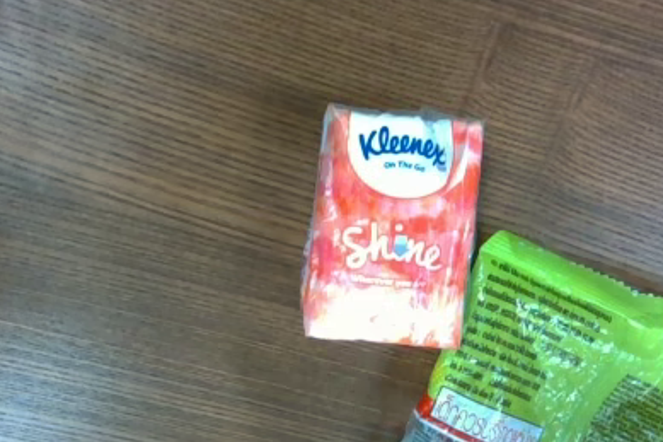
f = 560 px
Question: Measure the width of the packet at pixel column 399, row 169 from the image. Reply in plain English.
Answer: To grasp the packet at pixel column 399, row 169, the gripper must open about 51mm.

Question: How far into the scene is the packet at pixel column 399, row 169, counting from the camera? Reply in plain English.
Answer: Seen from the camera, the packet at pixel column 399, row 169 lies at a depth of 171mm.

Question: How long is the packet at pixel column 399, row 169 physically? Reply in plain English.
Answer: In real life, the packet at pixel column 399, row 169 is about 72mm long.

